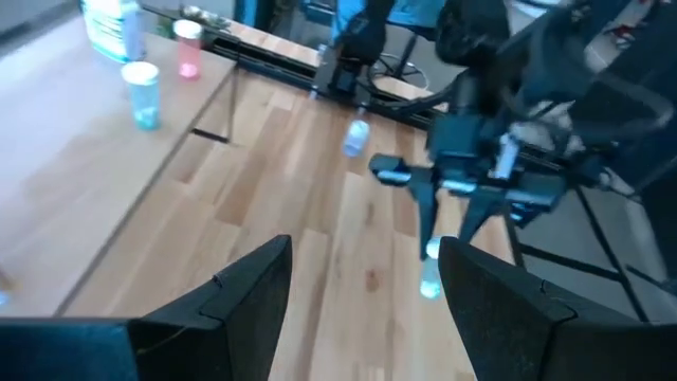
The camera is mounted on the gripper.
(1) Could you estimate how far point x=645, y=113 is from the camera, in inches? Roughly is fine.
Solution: Around 11in
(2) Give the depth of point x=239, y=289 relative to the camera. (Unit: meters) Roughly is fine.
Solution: Around 0.07m
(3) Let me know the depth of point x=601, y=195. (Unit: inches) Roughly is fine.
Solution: Around 99in
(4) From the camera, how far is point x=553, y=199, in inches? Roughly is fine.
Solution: Around 13in
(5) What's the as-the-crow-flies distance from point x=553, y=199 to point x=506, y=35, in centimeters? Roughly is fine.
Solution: Around 17cm
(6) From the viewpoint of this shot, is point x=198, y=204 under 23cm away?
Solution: Nope
